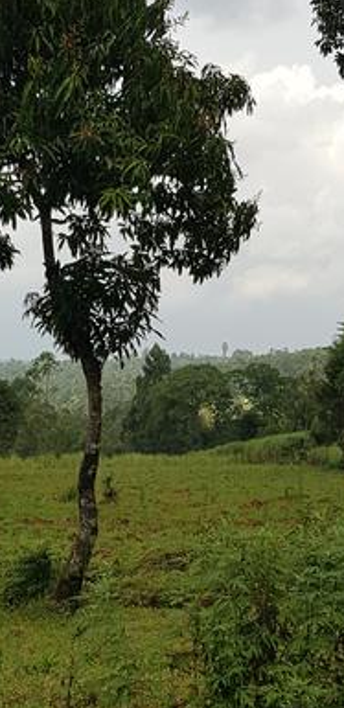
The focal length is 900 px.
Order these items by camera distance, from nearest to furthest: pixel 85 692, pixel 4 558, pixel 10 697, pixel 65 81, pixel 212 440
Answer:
1. pixel 85 692
2. pixel 10 697
3. pixel 65 81
4. pixel 4 558
5. pixel 212 440

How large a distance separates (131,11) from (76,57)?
815 millimetres

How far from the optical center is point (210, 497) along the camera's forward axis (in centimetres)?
2349

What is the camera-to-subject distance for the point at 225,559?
148 inches

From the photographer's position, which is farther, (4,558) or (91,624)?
(4,558)

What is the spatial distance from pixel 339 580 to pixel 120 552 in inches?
390

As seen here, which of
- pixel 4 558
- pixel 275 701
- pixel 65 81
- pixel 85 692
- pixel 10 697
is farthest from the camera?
pixel 4 558

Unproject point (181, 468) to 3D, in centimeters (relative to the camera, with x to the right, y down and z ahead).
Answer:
(36, 452, 3505)

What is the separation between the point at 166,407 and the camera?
60.4 metres

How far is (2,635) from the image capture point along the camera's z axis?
809 centimetres

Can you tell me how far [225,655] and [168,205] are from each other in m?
6.99

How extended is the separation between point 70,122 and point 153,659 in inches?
245

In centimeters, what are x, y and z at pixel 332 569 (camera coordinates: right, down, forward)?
(69, 93, 382)

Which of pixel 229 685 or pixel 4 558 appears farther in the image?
pixel 4 558

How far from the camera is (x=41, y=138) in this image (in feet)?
29.0

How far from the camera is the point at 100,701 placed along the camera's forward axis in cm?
378

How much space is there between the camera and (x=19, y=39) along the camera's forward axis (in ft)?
30.1

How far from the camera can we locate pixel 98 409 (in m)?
10.0

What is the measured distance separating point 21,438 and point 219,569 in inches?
2112

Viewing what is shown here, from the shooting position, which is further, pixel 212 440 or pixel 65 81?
pixel 212 440

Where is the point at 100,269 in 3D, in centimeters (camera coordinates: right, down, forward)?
(-76, -88, 969)

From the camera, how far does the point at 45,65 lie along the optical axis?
881 cm

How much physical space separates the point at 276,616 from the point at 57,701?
2087mm
